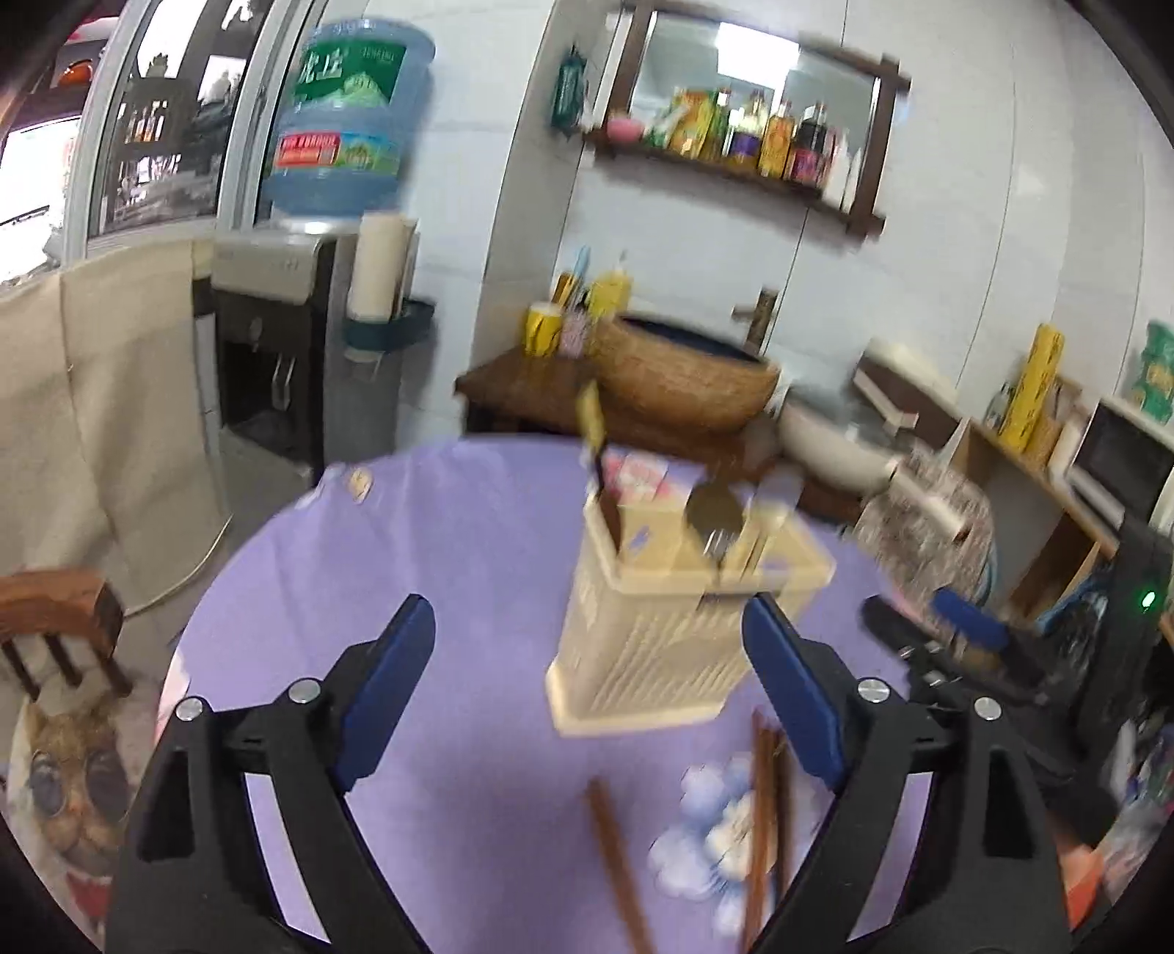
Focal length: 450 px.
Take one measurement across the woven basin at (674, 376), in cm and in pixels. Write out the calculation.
Actual span ≈ 33.4 cm
Edge pixels: (594, 347), (762, 408)
Span in the image = sqrt((762 - 594)^2 + (408 - 347)^2) = 179 px
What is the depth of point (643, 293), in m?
1.077
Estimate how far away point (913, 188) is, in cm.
75.5
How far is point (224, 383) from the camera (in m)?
0.665
